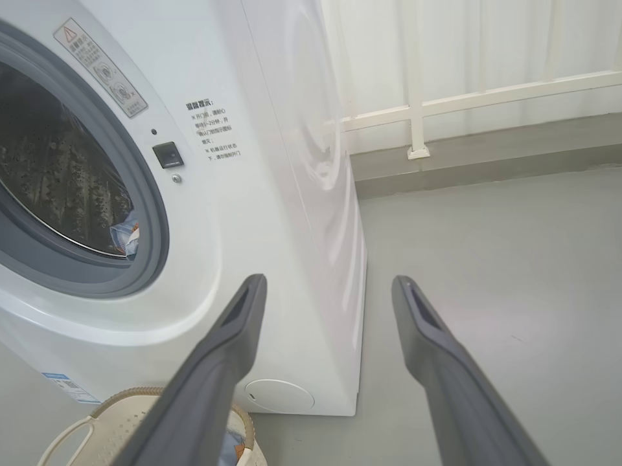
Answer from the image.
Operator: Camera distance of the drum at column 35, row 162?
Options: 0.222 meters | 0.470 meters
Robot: 0.470 meters
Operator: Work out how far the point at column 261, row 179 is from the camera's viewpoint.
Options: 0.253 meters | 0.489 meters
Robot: 0.253 meters
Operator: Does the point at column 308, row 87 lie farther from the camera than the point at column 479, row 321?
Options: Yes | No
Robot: No
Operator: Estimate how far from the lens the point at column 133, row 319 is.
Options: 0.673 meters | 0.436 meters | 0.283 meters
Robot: 0.436 meters
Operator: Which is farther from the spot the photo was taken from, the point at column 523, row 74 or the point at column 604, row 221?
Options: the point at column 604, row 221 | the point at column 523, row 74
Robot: the point at column 523, row 74
